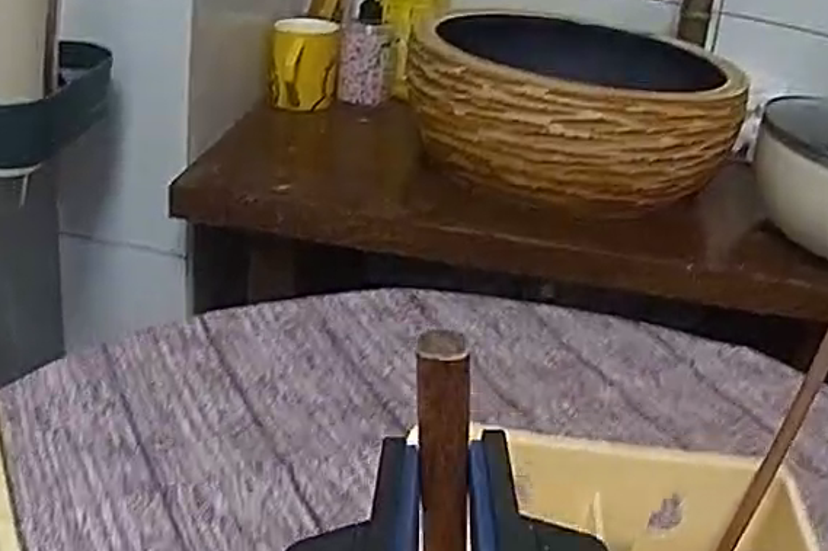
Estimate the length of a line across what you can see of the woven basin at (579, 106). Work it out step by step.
Physical size ≈ 35.2 cm
Edge pixels: (404, 81), (733, 149)
Apparent size = √((733 − 404)² + (149 − 81)²) = 336 px
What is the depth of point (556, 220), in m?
0.888
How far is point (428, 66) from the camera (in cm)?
89.8
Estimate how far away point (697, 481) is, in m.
0.315
